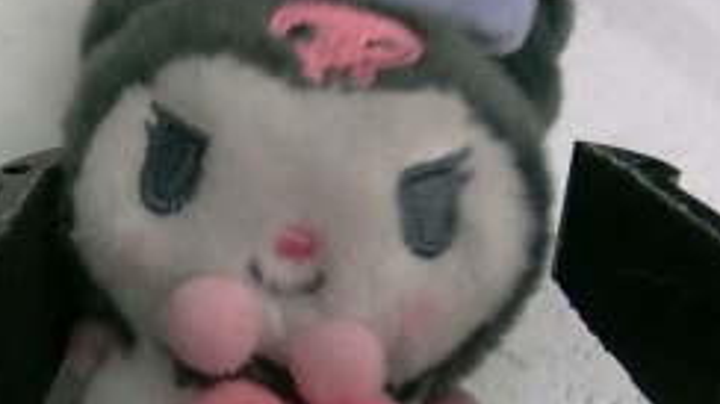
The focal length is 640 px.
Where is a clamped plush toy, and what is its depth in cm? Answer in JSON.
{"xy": [311, 116], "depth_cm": 7.3}
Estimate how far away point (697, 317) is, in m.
0.077
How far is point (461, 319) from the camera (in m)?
0.076
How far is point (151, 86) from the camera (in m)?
0.078
